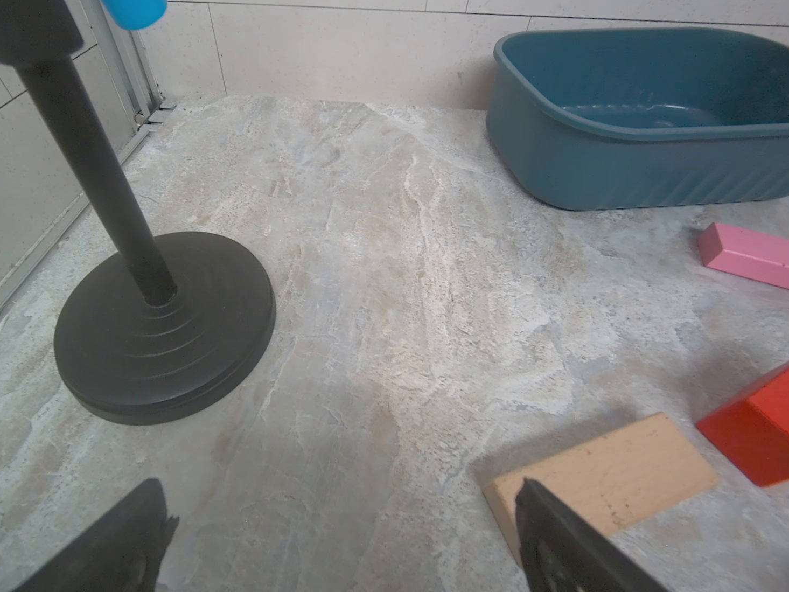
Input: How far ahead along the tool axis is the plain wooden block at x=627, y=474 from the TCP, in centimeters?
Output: 3.8 cm
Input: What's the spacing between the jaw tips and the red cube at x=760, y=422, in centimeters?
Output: 18.9 cm
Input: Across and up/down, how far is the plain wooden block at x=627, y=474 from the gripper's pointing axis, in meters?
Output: 0.119 m to the right, 0.048 m down
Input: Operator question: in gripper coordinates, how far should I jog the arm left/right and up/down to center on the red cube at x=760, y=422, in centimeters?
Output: 17.9 cm to the right, 3.3 cm down
